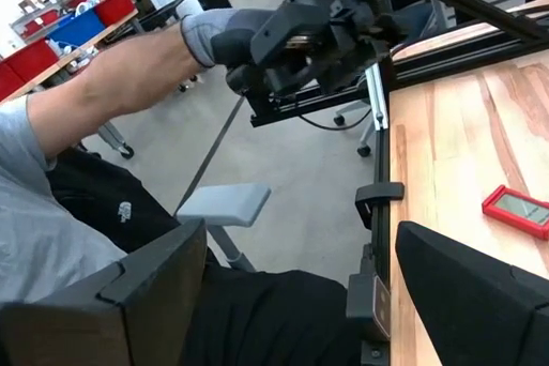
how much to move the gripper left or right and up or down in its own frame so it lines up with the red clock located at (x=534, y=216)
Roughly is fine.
right 24 cm, down 10 cm
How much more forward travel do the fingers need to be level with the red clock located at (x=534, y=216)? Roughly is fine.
about 20 cm
